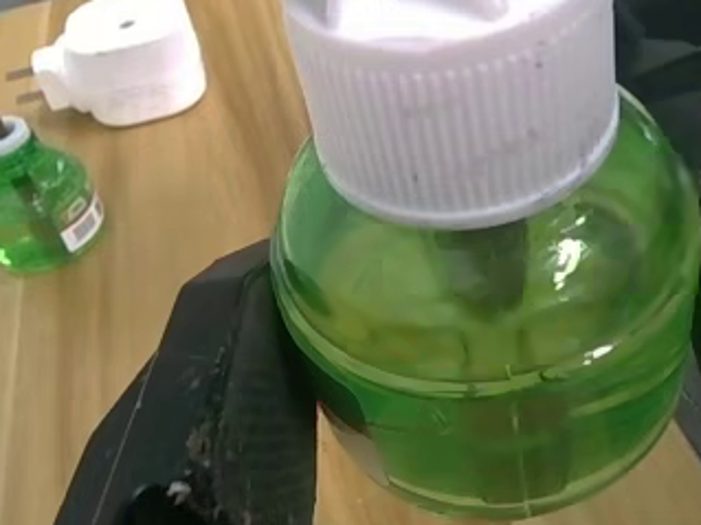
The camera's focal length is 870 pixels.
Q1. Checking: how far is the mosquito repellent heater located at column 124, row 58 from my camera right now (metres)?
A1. About 0.380 metres.

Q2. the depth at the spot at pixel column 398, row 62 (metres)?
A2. It's roughly 0.061 metres from the lens.

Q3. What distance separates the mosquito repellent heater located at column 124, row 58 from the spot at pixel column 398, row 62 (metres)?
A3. roughly 0.343 metres

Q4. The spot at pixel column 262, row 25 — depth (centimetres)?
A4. About 46.4 centimetres.

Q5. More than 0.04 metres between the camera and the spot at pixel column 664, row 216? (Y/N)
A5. Y

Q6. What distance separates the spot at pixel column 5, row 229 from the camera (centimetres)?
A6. 33.0 centimetres, roughly.

